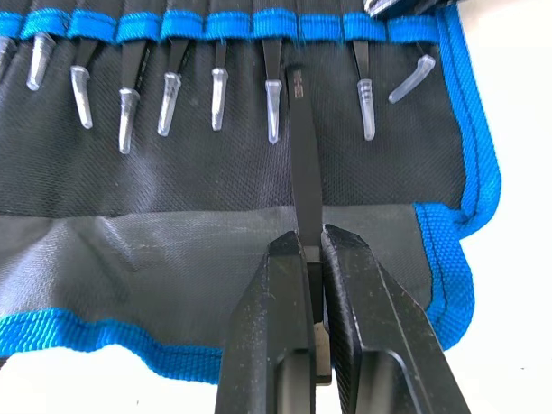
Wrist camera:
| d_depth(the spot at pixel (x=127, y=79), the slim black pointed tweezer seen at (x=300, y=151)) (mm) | 26 |
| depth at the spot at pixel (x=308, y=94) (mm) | 126 |
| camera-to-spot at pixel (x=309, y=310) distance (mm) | 63 |
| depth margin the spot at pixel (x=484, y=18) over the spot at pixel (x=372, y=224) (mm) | 33 |
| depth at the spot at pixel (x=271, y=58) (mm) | 136 |
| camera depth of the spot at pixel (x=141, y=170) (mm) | 126 |
